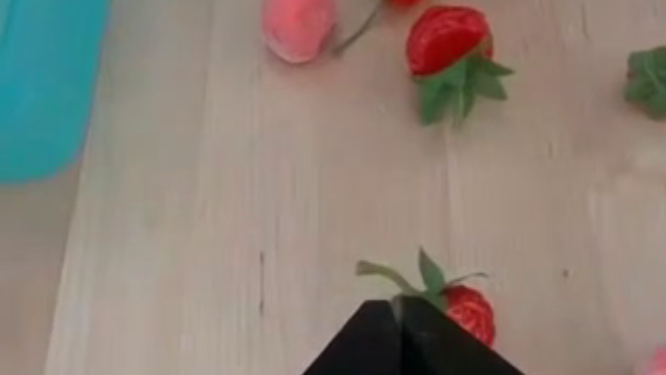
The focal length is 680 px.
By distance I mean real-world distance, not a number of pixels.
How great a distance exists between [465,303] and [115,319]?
0.117 m

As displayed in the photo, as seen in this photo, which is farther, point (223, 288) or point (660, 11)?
point (660, 11)

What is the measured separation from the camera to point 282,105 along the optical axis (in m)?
0.263

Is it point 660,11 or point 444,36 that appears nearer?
point 444,36

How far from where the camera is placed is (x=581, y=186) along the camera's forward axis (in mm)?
233

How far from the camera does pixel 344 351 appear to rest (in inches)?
3.27

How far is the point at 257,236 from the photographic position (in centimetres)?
23.6

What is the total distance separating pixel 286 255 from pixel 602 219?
0.108 metres

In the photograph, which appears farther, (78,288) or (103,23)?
(103,23)

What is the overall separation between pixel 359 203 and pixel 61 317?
110 mm

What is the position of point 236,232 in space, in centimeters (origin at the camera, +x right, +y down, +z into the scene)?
(-3.4, 1.6, 23.8)

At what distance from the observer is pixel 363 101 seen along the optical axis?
0.854ft

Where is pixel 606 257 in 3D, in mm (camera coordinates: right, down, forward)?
(90, 23, 219)

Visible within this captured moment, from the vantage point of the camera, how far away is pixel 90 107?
0.895 ft

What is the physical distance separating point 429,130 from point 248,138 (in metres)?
0.068

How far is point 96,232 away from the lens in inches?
9.59

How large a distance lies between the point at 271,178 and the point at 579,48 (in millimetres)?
128

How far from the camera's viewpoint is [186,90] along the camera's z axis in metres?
0.272

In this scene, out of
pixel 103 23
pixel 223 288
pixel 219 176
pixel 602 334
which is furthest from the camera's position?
pixel 103 23

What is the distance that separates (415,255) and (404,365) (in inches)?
5.52

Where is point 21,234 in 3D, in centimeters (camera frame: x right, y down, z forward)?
(-11.5, 1.7, 24.8)

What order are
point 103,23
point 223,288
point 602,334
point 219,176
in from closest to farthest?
point 602,334
point 223,288
point 219,176
point 103,23

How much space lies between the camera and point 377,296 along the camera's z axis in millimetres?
221
